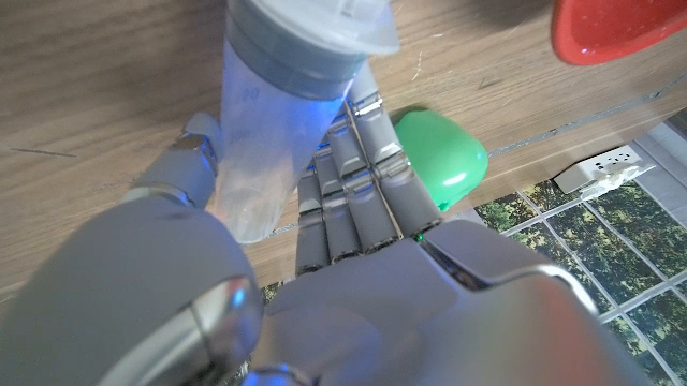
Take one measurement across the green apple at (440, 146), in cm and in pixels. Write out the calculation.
Real size ≈ 6.6 cm
Edges: (418, 110), (469, 191)
Size in the image = √((469 − 418)² + (191 − 110)²) = 96 px
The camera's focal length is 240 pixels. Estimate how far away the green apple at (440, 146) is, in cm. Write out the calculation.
Depth = focal length × real size ÷ size in the image = 240 × 6.6 ÷ 96 = 16.5 cm
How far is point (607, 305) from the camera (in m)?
0.467
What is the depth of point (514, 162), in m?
0.385
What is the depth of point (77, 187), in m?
0.133
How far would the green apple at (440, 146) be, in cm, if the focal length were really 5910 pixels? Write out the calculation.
Depth = focal length × real size ÷ size in the image = 5910 × 6.6 ÷ 96 = 406.3 cm
